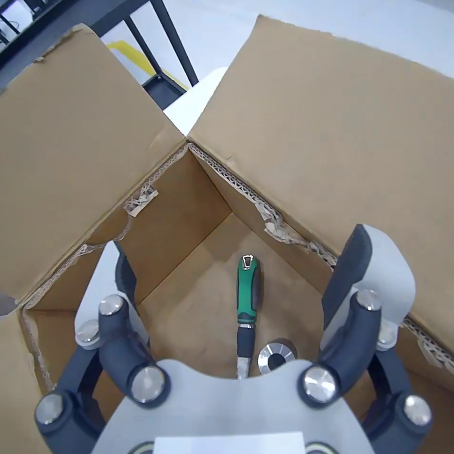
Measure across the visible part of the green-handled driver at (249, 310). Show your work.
Real size ~ 13.0 cm
Opposite edges: (249, 255), (249, 368)
Size in pixels = 368 - 255 = 113 px
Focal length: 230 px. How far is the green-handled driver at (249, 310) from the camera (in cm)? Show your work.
Depth = focal length * real size / size in pixels = 230 * 13.0 / 113 = 26.5 cm
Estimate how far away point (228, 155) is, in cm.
18.5
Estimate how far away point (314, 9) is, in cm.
136.2
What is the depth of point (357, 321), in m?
0.067
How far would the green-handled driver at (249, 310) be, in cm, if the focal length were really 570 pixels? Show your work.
Depth = focal length * real size / size in pixels = 570 * 13.0 / 113 = 65.6 cm
